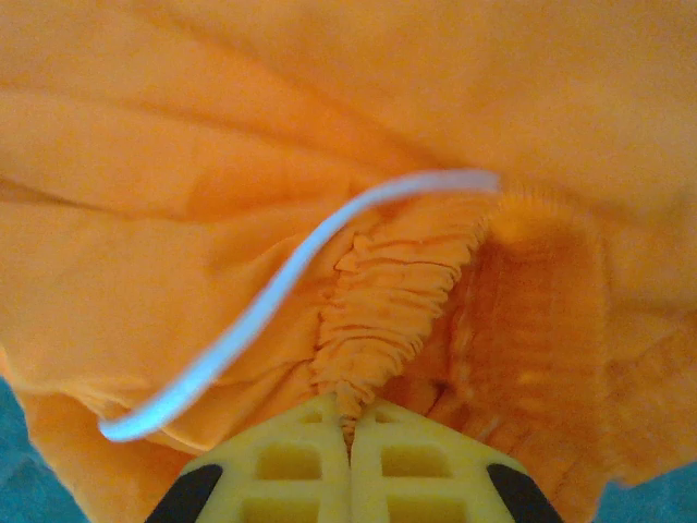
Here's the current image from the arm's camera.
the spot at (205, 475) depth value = 6.1 cm
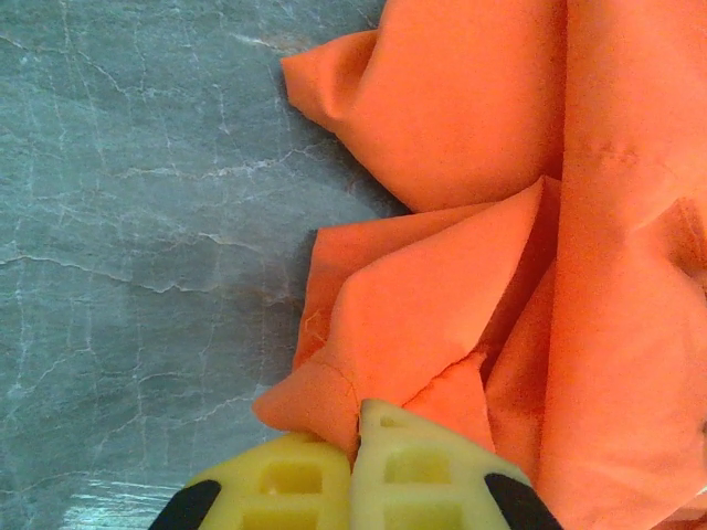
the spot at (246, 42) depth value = 16.9 cm
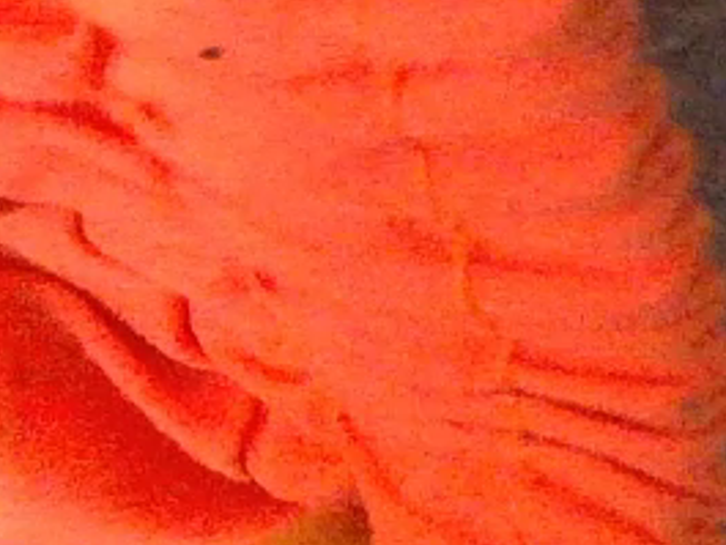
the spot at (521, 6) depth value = 6.1 cm
